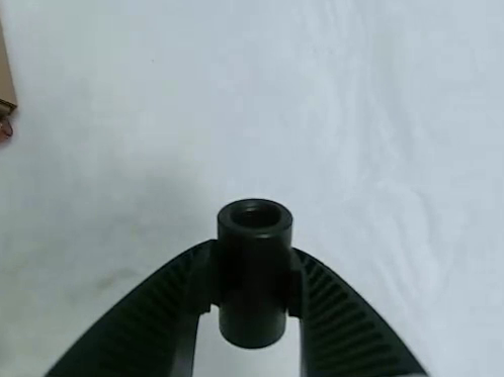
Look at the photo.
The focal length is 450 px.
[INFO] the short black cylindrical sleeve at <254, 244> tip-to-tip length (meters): 0.044
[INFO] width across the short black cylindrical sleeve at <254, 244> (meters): 0.020
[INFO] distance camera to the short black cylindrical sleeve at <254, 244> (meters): 0.119
